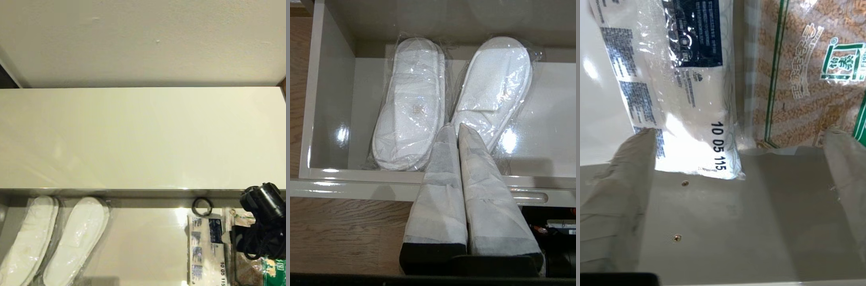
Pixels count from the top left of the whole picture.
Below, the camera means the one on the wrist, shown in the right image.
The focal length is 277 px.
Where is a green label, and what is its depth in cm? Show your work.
Pixel: (850, 68)
Opposite edges: (842, 79), (850, 43)
Apparent size = √((850 - 842)² + (79 - 43)²) = 37 px
Real size ≈ 2.5 cm
Depth = focal length · real size / apparent size = 277 · 2.5 / 37 = 18.7 cm
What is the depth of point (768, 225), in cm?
24.7
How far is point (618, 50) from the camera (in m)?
0.189
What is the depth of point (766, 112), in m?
0.238
